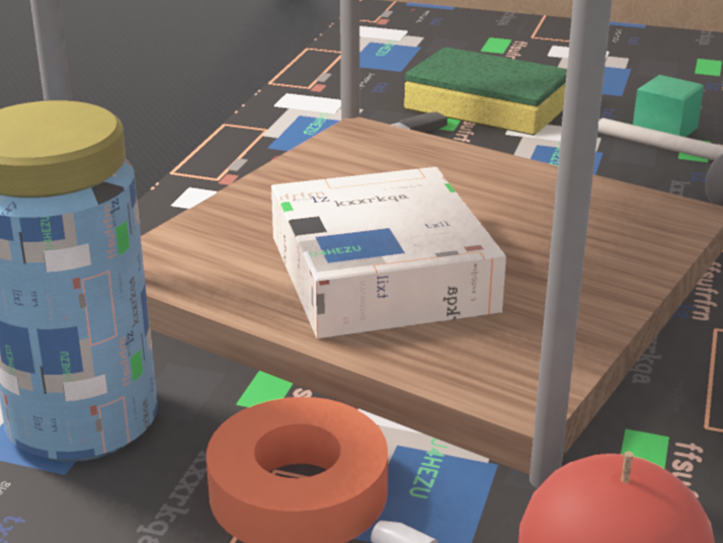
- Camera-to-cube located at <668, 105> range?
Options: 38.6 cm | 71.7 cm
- 71.7 cm
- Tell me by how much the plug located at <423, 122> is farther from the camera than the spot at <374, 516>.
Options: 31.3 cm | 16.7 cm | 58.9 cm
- 31.3 cm
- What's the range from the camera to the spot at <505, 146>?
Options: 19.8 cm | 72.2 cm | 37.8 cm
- 72.2 cm
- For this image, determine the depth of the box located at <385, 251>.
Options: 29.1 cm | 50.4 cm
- 50.4 cm
